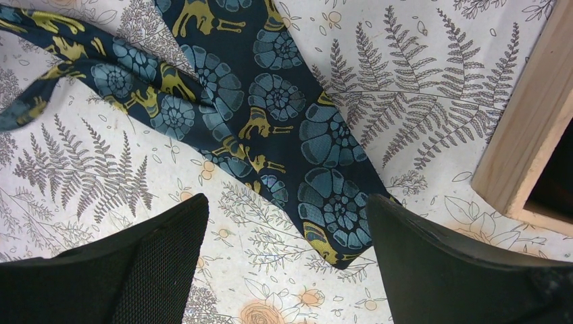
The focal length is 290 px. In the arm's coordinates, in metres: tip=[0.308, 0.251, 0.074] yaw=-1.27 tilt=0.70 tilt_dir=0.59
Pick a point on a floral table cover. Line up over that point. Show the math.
Floral table cover: pixel (416, 62)
Going straight down, the gripper lands at: (301, 183)
Offset right in the image ≈ 0.068 m
Offset up in the image ≈ 0.074 m
Image right, in the arm's axes = (cos(yaw), sin(yaw)) = (cos(-1.27), sin(-1.27)) = (0.296, -0.955)
Image up, in the arm's axes = (-sin(yaw), cos(yaw)) = (0.955, 0.296)
Move = offset right × image right + offset up × image up = 0.068 × (0.296, -0.955) + 0.074 × (0.955, 0.296) = (0.091, -0.043) m
Target = tip + move = (0.308, 0.251) + (0.091, -0.043) = (0.399, 0.208) m
Length of the move = √(0.091² + (-0.043)²) = 0.101 m
Lined up already (within 0.02 m)? 0.101 ≥ 0.02, so no
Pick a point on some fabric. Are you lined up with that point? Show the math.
Fabric: pixel (253, 114)
Going straight down, the gripper lands at: (301, 183)
Offset right in the image ≈ -0.034 m
Offset up in the image ≈ 0.042 m
Image right, in the arm's axes = (cos(yaw), sin(yaw)) = (cos(-1.27), sin(-1.27)) = (0.296, -0.955)
Image up, in the arm's axes = (-sin(yaw), cos(yaw)) = (0.955, 0.296)
Move = offset right × image right + offset up × image up = -0.034 × (0.296, -0.955) + 0.042 × (0.955, 0.296) = (0.030, 0.045) m
Target = tip + move = (0.308, 0.251) + (0.030, 0.045) = (0.338, 0.296) m
Length of the move = √(0.030² + 0.045²) = 0.054 m
Lined up (within 0.02 m)? 0.054 ≥ 0.02, so no
